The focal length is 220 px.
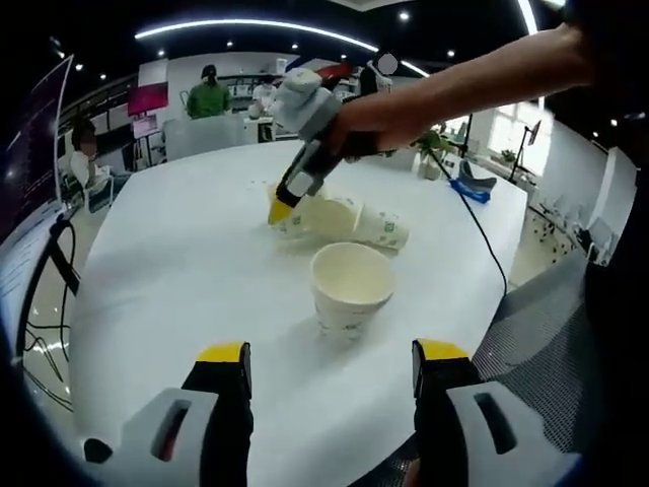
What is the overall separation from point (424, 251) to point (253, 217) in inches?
13.48

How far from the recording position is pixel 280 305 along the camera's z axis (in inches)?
10.08

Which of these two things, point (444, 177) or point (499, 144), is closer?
point (444, 177)

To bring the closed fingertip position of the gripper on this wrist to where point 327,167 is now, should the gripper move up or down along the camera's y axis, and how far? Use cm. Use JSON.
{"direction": "up", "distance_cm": 14.2}

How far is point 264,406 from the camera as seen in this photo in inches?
6.08

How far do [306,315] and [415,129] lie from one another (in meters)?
0.245

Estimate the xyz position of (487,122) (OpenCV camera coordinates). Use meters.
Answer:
(3.707, -2.874, 3.432)

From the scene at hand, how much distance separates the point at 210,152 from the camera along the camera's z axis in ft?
2.922

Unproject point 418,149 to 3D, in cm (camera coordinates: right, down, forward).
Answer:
(37.3, -39.9, 79.3)

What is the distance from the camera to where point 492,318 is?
25.4 cm

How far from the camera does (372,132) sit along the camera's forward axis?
227 mm

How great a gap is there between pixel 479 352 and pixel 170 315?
0.423 metres

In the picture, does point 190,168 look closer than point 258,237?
No

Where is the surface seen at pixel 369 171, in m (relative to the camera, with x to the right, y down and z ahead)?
(0.143, -0.261, 0.741)

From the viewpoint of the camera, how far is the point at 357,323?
0.190 meters

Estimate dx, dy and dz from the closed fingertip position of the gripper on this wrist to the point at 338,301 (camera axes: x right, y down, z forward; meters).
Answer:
(0.009, -0.005, 0.041)

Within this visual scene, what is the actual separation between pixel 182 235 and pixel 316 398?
363 millimetres

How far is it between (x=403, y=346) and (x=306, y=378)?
11.7cm

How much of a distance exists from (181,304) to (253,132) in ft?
9.109

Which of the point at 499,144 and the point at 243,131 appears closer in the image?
the point at 243,131

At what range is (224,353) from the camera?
0.084 m

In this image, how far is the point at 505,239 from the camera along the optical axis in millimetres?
462

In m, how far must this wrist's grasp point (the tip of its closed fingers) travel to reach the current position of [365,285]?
0.079

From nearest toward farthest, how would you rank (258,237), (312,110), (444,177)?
(312,110), (258,237), (444,177)

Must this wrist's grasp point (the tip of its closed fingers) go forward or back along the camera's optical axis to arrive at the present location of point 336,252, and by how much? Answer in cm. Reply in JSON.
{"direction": "forward", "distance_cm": 8.1}

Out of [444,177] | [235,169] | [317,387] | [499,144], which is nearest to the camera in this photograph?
[317,387]

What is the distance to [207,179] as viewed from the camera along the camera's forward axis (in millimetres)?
584
